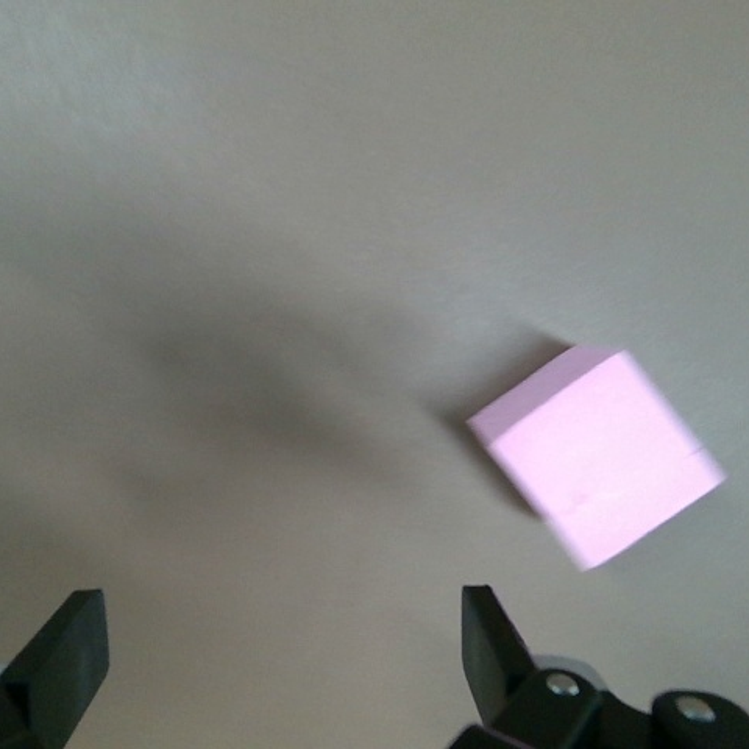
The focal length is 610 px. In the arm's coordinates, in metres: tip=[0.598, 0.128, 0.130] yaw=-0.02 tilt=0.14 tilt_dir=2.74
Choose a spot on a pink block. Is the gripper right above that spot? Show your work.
Pink block: at (587, 437)
Going straight down, the gripper lands at: (335, 480)
Error right in the picture ≈ 0.103 m
Error up in the picture ≈ 0.030 m
Picture right, in the arm's axes = (cos(yaw), sin(yaw)) = (cos(-0.02), sin(-0.02)) = (1.000, -0.020)
Picture up, in the arm's axes = (-sin(yaw), cos(yaw)) = (0.020, 1.000)
Move = error right · picture right + error up · picture up = 0.103 · (1.000, -0.020) + 0.030 · (0.020, 1.000) = (0.104, 0.028) m
New position = tip + move = (0.598, 0.128) + (0.104, 0.028) = (0.702, 0.156) m
Length of the move = √(0.104² + 0.028²) = 0.108 m
Lined up (within 0.02 m)? 0.108 ≥ 0.02, so no
